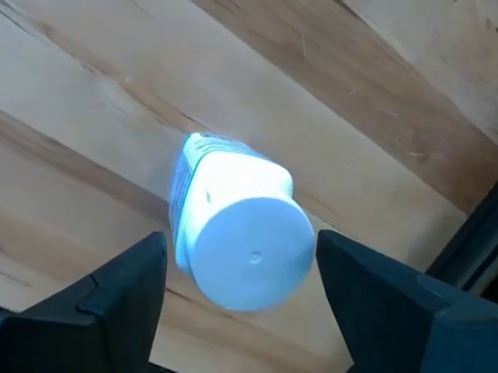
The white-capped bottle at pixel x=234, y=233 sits 2.0 centimetres from the gripper's fingertips.
